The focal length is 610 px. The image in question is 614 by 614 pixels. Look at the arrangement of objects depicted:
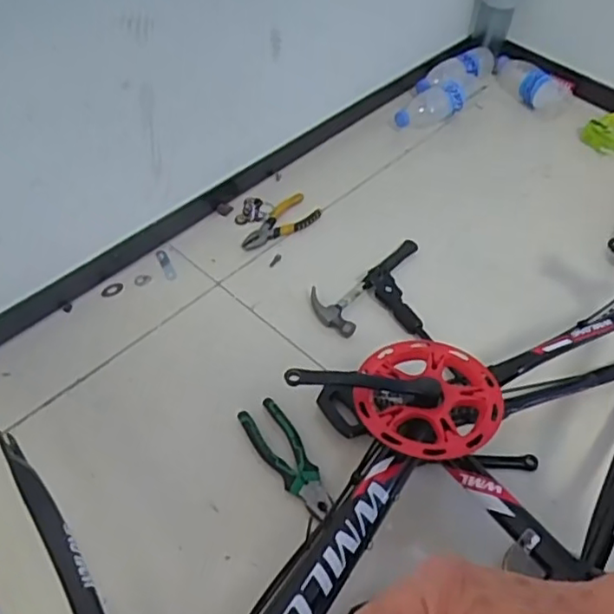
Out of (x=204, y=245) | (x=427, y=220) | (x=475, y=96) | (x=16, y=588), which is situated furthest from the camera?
(x=475, y=96)

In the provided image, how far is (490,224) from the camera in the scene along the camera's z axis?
1129mm

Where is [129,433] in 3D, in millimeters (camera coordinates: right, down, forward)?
(-222, 158, 769)

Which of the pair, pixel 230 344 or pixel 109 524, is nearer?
pixel 109 524

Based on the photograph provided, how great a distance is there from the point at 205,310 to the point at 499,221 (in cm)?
57.7

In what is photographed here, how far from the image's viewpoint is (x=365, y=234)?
107.3 centimetres

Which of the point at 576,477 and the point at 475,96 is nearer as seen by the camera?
the point at 576,477

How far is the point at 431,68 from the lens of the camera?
3.901 feet

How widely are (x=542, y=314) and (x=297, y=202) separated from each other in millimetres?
444

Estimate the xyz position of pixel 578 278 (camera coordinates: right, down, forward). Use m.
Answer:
(0.463, -0.048, 1.047)

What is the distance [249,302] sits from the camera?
91.8 cm

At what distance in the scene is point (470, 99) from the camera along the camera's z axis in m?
1.27

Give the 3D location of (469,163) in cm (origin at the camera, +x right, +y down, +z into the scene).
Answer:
(31.0, -27.4, 117.0)

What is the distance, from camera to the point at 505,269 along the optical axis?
1042 millimetres

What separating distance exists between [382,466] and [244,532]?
0.19 metres

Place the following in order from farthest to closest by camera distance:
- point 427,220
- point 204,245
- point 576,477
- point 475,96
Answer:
point 475,96 → point 427,220 → point 204,245 → point 576,477

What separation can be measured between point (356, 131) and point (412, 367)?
0.56 m

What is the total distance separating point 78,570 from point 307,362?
1.311 ft

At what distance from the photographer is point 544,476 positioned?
0.80 meters

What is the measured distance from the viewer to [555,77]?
126.4cm

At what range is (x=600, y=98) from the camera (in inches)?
49.45

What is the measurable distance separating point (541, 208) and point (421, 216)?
238mm
